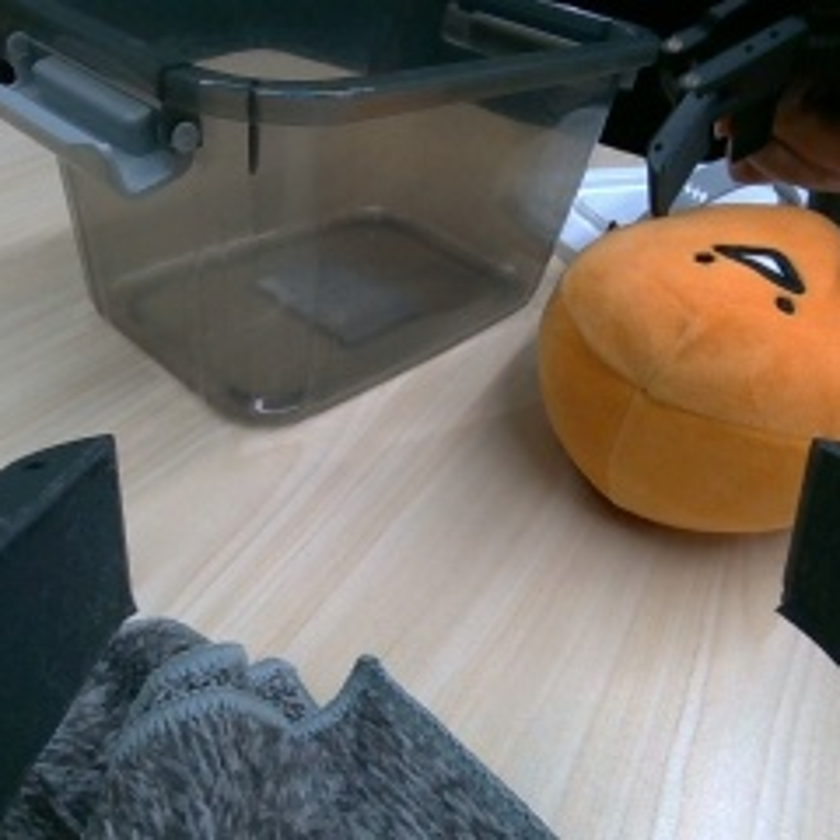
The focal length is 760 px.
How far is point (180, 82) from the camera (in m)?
0.199
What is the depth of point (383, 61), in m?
0.370
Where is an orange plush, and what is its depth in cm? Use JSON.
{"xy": [729, 344], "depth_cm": 20.9}
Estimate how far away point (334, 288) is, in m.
0.259
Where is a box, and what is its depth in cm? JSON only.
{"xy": [323, 148], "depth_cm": 21.7}
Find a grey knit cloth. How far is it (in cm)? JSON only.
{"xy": [201, 750], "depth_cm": 13.9}
